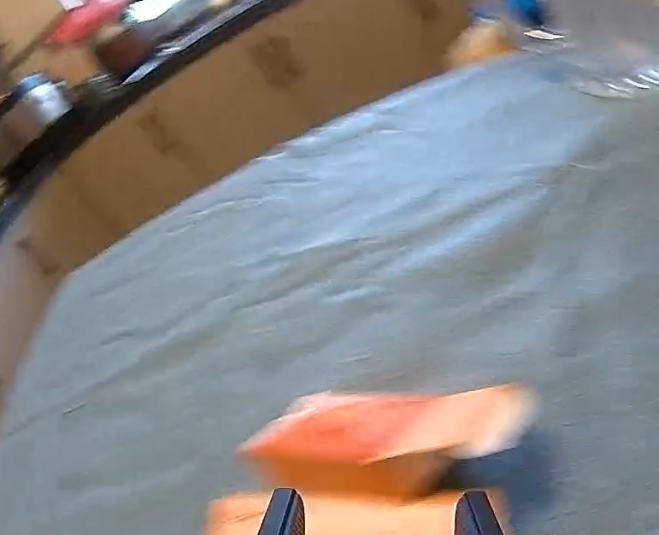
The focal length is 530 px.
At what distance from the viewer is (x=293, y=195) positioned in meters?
0.408

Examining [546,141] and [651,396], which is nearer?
[651,396]

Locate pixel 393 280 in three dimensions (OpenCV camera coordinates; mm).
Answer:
(33, 7, 274)

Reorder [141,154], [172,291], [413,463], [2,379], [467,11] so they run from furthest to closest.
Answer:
[141,154] → [467,11] → [2,379] → [172,291] → [413,463]

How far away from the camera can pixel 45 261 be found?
1.270 m

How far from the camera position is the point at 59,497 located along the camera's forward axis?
0.947ft

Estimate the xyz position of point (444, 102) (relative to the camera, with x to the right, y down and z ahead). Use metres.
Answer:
(0.090, -0.137, 0.409)

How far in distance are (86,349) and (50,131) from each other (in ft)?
4.285

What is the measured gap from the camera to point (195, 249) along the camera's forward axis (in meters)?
0.428

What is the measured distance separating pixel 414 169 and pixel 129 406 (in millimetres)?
244

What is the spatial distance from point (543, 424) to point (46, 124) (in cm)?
163.7

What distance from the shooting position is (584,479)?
5.95 inches

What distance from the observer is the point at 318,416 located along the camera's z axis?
177 millimetres

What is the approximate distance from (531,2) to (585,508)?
2.465ft

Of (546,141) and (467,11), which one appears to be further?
(467,11)

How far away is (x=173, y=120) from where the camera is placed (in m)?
1.388

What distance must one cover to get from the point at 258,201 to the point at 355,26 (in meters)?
0.975

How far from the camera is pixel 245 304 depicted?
1.079ft

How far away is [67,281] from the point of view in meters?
0.569

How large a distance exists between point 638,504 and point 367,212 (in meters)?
0.242

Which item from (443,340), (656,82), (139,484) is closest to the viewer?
(443,340)

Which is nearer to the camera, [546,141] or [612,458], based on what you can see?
[612,458]

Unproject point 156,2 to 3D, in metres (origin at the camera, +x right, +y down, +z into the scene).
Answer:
(-0.617, -0.963, 1.631)
